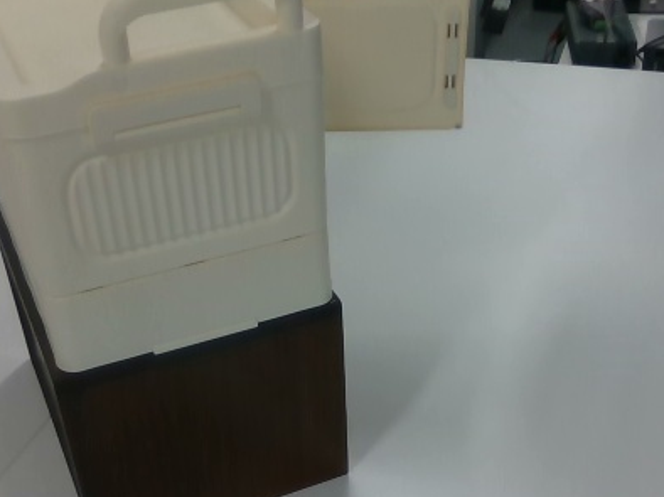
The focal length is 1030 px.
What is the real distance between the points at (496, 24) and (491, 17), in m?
0.009
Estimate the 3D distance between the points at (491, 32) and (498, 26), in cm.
1.2
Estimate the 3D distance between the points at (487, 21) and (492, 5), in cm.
1.5
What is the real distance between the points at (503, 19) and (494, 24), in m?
0.009
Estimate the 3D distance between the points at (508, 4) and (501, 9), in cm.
0.8
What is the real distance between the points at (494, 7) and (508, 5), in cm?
1.3
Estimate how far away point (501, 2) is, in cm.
101.7
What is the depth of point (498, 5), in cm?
101.9
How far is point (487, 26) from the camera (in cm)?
103.1
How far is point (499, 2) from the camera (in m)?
1.017
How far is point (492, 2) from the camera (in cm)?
102.5
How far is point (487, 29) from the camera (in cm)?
103.9
